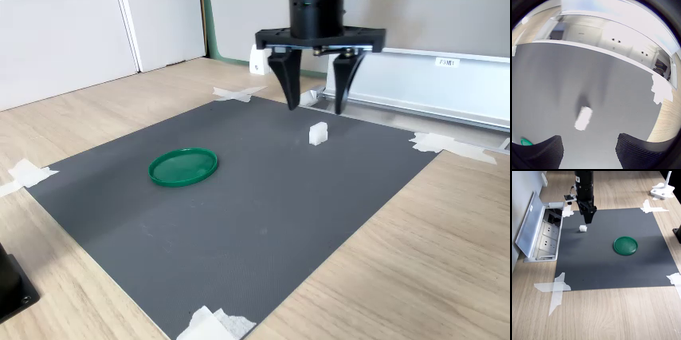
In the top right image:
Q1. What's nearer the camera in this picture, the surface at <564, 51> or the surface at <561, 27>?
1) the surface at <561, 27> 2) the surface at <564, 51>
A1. 2

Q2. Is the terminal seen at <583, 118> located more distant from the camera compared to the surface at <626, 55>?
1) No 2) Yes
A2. 1

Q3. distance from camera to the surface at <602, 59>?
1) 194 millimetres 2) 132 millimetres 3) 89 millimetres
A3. 2

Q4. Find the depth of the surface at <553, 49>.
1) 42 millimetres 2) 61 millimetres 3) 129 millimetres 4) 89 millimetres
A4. 3

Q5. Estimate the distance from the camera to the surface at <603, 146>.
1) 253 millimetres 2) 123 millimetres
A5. 2

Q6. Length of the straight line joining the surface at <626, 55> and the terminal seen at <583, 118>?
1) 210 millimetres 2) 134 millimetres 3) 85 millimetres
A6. 1

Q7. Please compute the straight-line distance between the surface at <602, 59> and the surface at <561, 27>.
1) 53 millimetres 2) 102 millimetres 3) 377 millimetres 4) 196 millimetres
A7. 4

